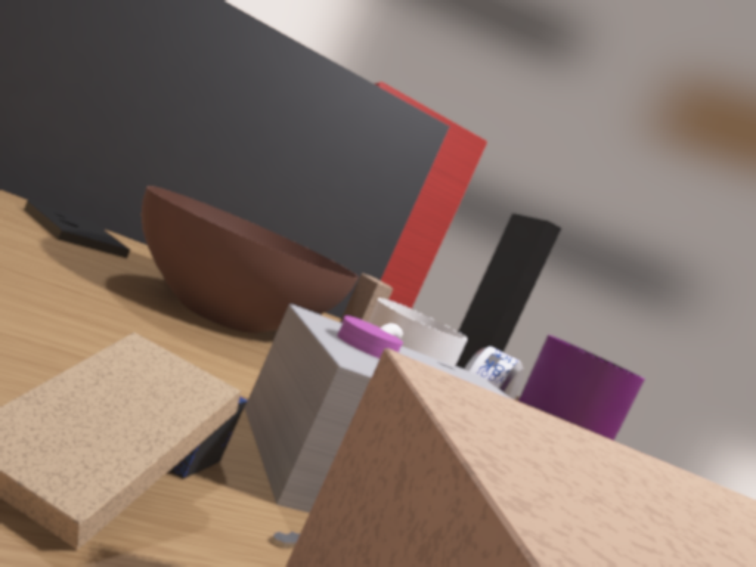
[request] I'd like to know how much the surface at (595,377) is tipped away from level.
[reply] 89°
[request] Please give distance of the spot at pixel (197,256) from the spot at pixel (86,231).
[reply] 22.3 cm
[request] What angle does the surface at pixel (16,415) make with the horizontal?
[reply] 25°
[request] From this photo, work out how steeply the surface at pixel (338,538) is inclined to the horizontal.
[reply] 90°
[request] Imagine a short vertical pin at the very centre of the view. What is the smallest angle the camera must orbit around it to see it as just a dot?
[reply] 86°
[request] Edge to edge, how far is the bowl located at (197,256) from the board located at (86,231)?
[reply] 6.2 cm
